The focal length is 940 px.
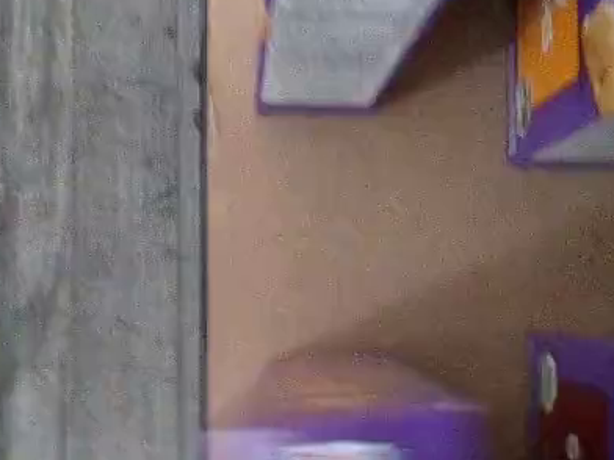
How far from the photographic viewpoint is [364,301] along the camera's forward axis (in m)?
0.377

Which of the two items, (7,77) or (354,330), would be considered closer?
(354,330)

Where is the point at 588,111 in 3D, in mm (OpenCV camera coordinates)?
(89, -37, 296)

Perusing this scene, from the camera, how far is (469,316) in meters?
0.380

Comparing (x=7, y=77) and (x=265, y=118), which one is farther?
(x=7, y=77)

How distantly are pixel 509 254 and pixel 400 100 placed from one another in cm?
7.7

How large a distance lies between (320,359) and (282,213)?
0.201 ft

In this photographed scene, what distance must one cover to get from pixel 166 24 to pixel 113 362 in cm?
15.9

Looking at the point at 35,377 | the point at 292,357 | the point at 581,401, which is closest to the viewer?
the point at 581,401

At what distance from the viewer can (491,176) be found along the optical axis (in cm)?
38.3

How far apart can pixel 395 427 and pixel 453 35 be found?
0.244 m

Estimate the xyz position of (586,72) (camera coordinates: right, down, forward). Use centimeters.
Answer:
(8.9, -5.0, 29.6)

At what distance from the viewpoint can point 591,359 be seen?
1.008 feet

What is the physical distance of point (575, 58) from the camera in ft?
1.001

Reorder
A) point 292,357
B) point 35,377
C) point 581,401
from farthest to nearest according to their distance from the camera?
point 35,377, point 292,357, point 581,401

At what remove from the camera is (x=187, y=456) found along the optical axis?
43.6 centimetres

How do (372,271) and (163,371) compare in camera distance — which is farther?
(163,371)

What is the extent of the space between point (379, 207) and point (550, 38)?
0.095 metres

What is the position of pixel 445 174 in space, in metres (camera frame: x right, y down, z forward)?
(0.056, -0.023, 0.382)

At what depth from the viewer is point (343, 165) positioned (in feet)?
1.243

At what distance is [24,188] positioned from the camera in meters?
0.437

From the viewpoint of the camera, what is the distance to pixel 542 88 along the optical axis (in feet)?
1.109
